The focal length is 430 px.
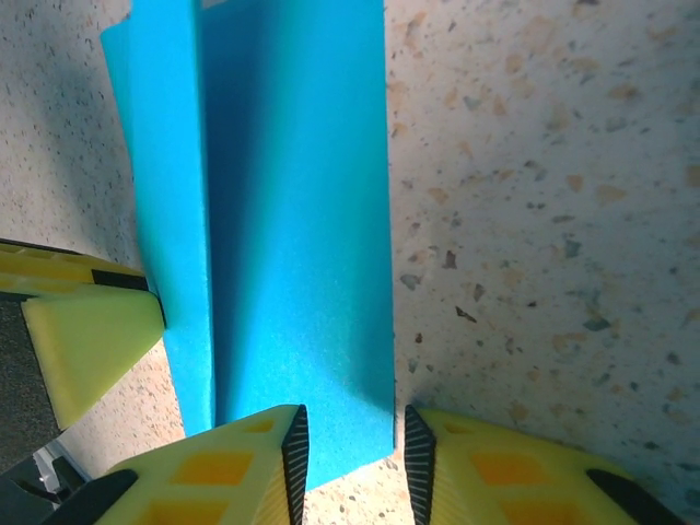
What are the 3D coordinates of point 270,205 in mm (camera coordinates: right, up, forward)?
(-19, 14, 100)

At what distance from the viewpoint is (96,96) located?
0.480 feet

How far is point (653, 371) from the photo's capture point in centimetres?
5.9

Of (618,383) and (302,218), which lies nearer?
(618,383)

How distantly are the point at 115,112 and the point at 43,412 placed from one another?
0.094 metres

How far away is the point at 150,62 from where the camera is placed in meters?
0.099

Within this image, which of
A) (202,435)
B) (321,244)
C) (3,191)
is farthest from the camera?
(3,191)

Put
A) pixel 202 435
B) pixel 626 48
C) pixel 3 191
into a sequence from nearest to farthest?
pixel 626 48 → pixel 202 435 → pixel 3 191

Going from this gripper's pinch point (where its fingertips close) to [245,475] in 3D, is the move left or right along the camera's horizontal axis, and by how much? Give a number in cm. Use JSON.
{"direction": "left", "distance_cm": 1.7}

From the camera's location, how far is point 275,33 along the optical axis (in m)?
0.084

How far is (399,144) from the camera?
0.075m

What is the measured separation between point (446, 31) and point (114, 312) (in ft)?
0.362

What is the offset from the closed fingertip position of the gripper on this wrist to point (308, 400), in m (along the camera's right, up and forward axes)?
(-0.013, -0.001, 0.020)

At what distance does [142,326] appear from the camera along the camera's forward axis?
130 millimetres

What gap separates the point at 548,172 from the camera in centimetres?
6.0

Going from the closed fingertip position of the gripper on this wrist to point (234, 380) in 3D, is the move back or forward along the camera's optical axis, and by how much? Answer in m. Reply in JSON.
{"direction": "forward", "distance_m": 0.041}

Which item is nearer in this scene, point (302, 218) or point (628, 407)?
point (628, 407)

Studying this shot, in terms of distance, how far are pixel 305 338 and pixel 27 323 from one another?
6.6 cm

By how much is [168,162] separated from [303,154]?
4.1 cm

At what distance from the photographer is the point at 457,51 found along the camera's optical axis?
0.063m

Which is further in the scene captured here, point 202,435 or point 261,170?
point 261,170

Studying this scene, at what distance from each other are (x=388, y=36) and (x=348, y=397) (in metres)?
0.077

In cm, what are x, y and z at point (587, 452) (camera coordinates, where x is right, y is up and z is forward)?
(3.8, -3.0, 6.9)

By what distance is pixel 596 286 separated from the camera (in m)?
0.061

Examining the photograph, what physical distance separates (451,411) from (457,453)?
0.017 metres

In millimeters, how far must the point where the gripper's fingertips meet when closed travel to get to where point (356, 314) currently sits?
24

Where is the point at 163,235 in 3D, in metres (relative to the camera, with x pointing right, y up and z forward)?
(-0.054, 0.009, 0.122)
